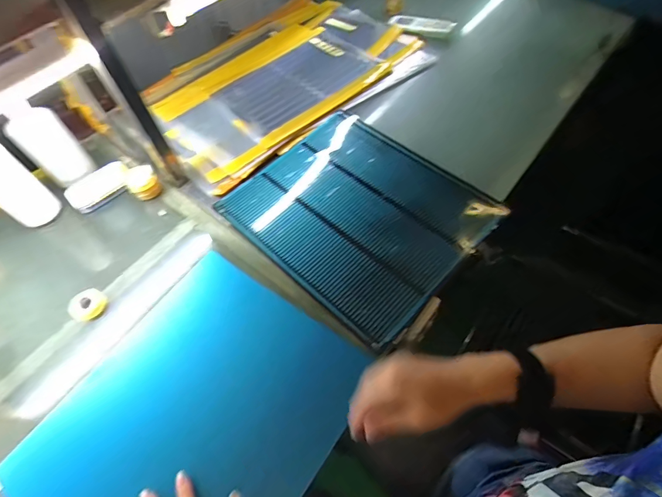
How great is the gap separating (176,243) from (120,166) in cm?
19.5

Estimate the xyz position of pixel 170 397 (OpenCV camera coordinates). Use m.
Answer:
(-0.224, 0.209, 0.530)

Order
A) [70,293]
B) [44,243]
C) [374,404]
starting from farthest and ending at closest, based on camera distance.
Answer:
[44,243] → [70,293] → [374,404]

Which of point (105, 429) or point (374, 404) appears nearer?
point (374, 404)

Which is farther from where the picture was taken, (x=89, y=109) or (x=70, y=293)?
(x=89, y=109)

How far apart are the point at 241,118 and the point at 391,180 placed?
1.132 ft

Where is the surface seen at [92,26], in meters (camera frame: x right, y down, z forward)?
(-0.303, -0.282, 0.481)

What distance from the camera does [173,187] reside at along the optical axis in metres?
0.722

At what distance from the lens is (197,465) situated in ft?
1.582

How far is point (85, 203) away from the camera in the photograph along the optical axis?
688mm

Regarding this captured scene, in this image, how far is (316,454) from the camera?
0.499 m

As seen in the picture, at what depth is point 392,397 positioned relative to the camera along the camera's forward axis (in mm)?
396

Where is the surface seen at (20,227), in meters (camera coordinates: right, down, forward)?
(-0.565, -0.039, 0.688)

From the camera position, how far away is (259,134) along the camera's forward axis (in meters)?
0.753

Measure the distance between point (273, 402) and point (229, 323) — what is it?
13.3 cm

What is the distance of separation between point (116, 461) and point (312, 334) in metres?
0.295

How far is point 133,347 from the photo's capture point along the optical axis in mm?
564

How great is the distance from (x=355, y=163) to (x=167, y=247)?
14.83 inches

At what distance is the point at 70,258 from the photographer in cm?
75.6

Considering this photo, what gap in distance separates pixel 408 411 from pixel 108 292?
503mm

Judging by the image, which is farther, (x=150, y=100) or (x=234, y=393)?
(x=150, y=100)

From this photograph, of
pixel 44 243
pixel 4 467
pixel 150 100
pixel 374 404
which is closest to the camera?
pixel 374 404

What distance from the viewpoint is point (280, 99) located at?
2.669 ft
